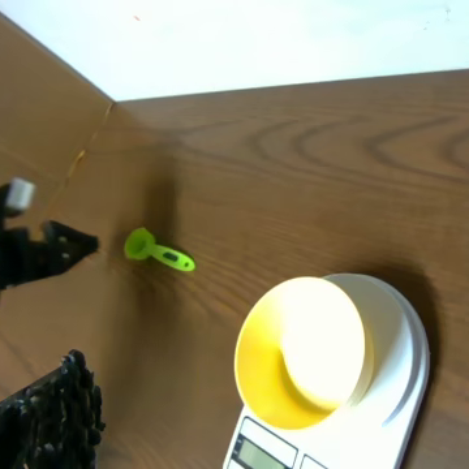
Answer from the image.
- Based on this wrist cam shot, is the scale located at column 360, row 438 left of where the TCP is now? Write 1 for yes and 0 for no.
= 0
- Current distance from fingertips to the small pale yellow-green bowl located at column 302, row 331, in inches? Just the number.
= 11.2
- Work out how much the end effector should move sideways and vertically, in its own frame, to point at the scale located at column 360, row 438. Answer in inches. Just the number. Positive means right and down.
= [2.0, 8.2]
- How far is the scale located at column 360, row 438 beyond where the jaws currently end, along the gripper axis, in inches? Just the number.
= 6.2
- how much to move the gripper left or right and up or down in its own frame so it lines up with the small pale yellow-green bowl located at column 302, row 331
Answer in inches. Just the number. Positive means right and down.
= [0.2, 6.5]
